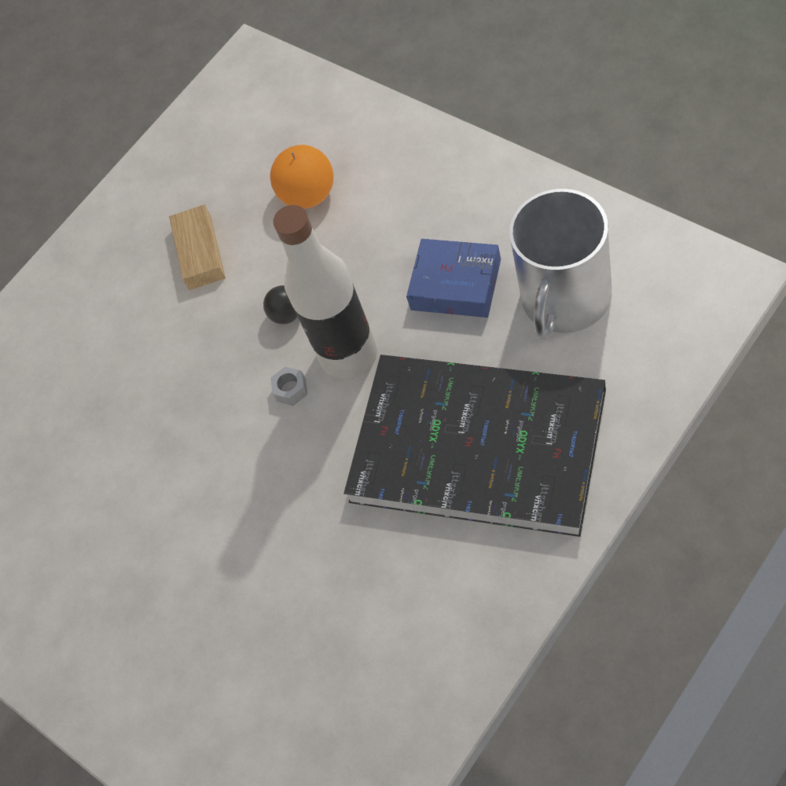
### What is the depth value of the block at [196, 247]?
1.35 m.

### What depth would a depth sensor at the camera report for the box at [453, 277]?
1.27 m.

### How far does the nut at [285, 378] lie from the point of view of this shot?
1.27 m.

### What's the extra depth of the point at [64, 424] beyond the point at [258, 687]?
0.17 m.

### Please estimate how far the book at [478, 444] lies from the box at [453, 277].
0.19 m.

